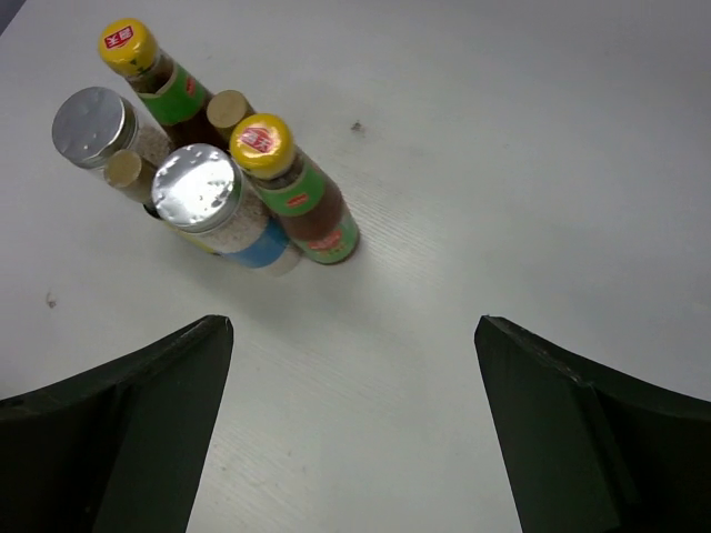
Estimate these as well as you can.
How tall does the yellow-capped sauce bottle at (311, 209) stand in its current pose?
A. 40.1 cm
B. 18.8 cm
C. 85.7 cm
B
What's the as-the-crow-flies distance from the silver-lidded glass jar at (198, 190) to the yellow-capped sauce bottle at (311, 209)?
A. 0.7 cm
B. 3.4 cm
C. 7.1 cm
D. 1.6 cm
C
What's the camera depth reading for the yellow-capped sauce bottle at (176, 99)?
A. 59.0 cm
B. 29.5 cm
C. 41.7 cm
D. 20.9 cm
B
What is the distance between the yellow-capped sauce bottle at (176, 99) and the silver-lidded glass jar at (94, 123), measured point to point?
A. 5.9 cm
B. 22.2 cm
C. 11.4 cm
A
